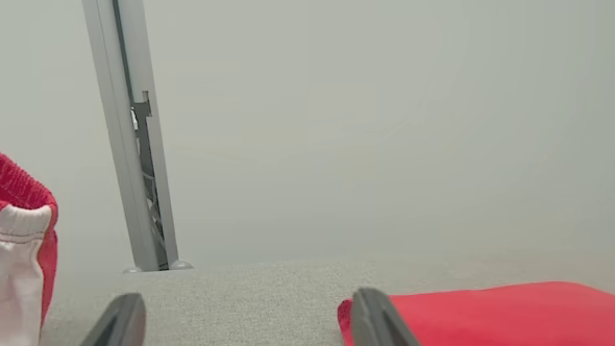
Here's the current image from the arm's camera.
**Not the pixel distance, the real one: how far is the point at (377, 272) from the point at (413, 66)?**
0.365 metres

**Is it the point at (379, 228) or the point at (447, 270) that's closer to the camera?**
The point at (447, 270)

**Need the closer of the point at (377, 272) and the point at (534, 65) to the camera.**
The point at (377, 272)

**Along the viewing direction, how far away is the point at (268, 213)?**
0.775 metres

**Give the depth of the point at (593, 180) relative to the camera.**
0.826 metres

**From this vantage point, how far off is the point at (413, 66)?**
0.740 metres

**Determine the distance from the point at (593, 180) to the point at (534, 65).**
0.208 metres

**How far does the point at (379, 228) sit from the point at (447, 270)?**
0.332 metres

